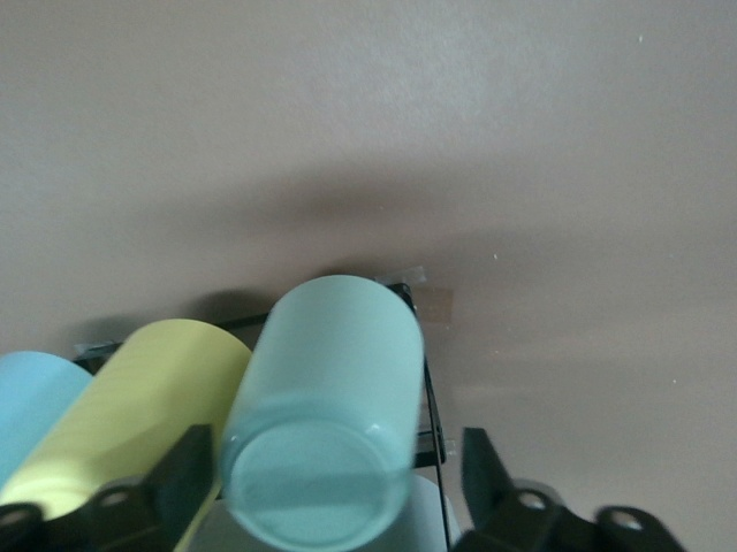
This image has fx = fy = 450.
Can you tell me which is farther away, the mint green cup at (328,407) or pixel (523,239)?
Pixel (523,239)
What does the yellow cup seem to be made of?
Plastic
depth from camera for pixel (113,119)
~24.9 cm
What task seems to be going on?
The gripper seems to be picking up a cup from a rack or placing one there.
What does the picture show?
Several pastel plastic cups sit in a black wire rack against a plain grayish surface, with two black gripper fingers at the bottom edge.
